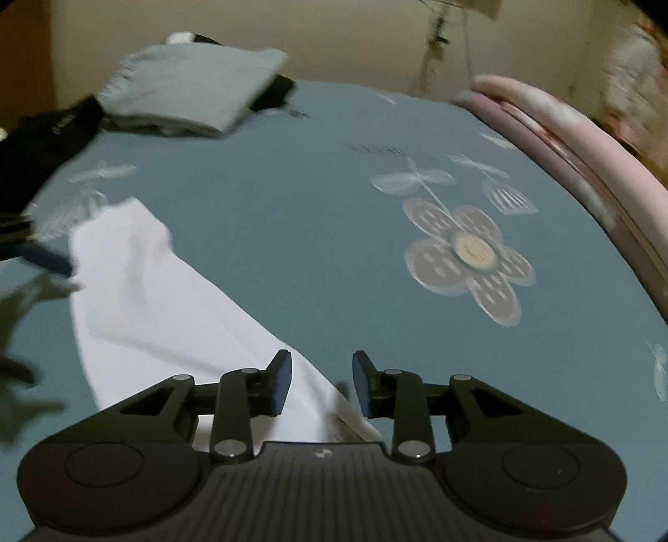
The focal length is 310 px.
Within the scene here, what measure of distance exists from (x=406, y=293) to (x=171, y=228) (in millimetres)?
218

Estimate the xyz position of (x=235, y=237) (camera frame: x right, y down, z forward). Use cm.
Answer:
(-7.8, -4.3, 26.2)

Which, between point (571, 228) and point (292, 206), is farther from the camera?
point (571, 228)

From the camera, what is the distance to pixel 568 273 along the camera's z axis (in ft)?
1.01

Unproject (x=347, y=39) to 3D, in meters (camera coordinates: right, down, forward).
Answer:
(0.100, -1.092, 1.051)

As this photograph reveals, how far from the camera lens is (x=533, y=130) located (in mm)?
612

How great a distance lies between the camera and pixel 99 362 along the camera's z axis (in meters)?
0.17

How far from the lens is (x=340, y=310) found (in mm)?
227

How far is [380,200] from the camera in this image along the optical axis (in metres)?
0.33

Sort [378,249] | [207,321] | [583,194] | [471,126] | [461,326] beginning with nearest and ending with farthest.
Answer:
[207,321], [461,326], [378,249], [583,194], [471,126]

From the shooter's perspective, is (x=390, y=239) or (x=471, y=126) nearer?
(x=390, y=239)

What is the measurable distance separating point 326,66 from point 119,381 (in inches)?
56.63

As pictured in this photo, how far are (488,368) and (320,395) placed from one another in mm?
132

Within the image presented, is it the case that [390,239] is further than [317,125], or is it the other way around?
[317,125]

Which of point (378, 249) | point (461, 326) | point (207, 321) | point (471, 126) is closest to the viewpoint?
point (207, 321)

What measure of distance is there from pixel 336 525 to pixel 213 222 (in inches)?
10.84

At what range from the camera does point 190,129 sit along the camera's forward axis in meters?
0.40

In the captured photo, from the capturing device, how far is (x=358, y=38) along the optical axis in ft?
3.44

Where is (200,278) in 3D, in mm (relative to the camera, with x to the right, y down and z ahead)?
(-96, -7, 226)

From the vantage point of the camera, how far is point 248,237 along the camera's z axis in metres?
0.27

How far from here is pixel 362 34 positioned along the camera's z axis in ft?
3.41

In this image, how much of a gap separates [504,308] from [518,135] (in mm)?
690

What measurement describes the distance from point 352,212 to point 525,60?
5.998 feet
